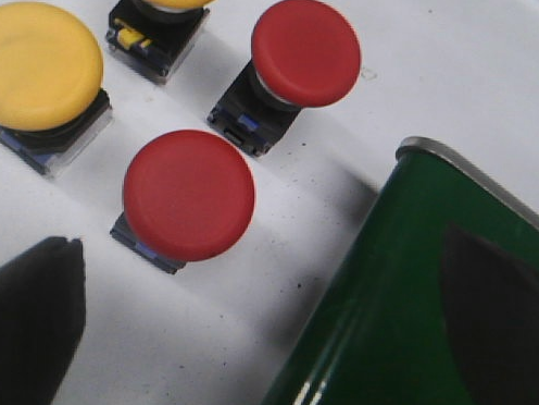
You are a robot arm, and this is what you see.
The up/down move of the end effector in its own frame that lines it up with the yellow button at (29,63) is 4.2 centimeters up.
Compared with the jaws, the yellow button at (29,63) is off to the left.
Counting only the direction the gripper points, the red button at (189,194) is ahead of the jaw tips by 4.2 centimeters.
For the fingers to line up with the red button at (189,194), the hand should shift 2.0 centimeters to the left.
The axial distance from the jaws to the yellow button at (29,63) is 5.3 centimeters.
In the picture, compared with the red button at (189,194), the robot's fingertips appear lower.
